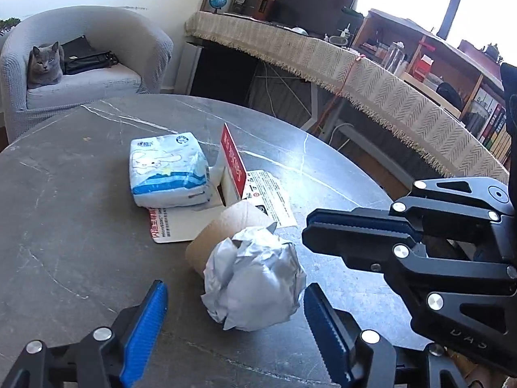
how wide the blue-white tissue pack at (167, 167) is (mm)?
about 58 mm
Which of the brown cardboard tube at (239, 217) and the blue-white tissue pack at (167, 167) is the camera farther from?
the blue-white tissue pack
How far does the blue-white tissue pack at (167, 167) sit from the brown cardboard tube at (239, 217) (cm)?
about 7.3 cm
